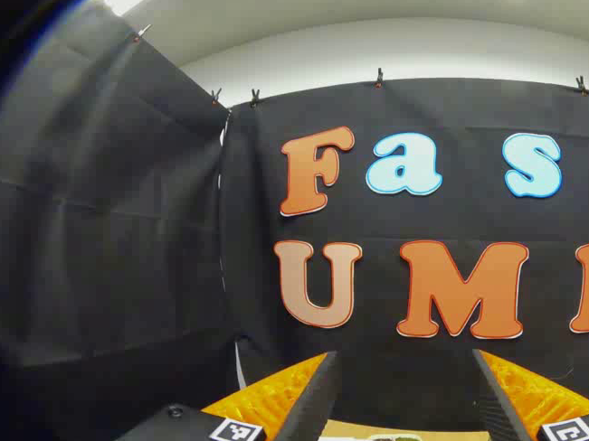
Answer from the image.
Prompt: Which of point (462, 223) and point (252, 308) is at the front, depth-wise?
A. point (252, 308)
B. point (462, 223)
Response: B. point (462, 223)

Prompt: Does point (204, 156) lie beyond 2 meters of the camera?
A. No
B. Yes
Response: A. No

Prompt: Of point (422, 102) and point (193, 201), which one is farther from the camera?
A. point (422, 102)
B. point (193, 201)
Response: B. point (193, 201)

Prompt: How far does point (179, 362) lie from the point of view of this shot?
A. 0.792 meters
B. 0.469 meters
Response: A. 0.792 meters

